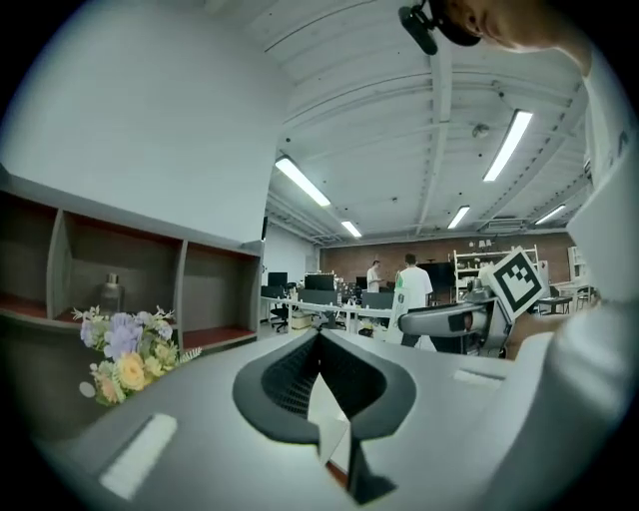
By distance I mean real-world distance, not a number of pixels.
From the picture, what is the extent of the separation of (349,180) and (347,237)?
2.750m

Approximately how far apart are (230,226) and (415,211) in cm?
396.1

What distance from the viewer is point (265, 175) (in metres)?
0.687

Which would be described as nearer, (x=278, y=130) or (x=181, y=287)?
(x=181, y=287)

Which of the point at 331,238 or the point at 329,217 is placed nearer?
the point at 329,217

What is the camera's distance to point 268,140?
69.7 centimetres

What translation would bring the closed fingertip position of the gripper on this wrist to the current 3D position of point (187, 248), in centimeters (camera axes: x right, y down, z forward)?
(-41.1, -7.7, 26.6)

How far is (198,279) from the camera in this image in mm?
410

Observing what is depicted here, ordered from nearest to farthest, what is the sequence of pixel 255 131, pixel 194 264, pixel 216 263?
1. pixel 194 264
2. pixel 216 263
3. pixel 255 131

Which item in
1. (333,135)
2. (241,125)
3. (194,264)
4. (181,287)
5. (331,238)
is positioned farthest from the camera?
(331,238)

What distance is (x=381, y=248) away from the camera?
4713mm

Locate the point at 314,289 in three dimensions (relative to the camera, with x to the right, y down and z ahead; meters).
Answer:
(-0.081, 0.610, 2.634)

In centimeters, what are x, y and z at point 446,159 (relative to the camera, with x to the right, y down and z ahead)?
(187.9, -142.0, 157.9)

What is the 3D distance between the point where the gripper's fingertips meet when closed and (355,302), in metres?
2.515

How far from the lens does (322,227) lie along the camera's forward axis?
4.412 meters

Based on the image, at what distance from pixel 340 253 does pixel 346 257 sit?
0.923 ft

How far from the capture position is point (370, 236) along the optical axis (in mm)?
4804

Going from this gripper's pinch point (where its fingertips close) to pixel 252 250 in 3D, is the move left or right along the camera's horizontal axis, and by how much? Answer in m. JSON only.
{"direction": "left", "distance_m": 0.254}

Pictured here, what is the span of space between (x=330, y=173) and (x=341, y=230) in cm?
253.9

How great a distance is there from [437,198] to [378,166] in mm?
1665

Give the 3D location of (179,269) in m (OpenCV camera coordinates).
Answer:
(-0.328, 0.034, 0.279)

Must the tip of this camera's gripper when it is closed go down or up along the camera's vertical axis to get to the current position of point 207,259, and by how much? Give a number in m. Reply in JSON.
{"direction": "up", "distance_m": 0.039}

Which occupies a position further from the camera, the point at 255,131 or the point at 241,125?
the point at 255,131

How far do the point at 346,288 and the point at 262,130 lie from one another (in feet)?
8.084

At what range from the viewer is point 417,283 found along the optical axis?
1679 millimetres

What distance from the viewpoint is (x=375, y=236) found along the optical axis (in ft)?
15.544

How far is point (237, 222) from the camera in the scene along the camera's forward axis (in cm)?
55.3
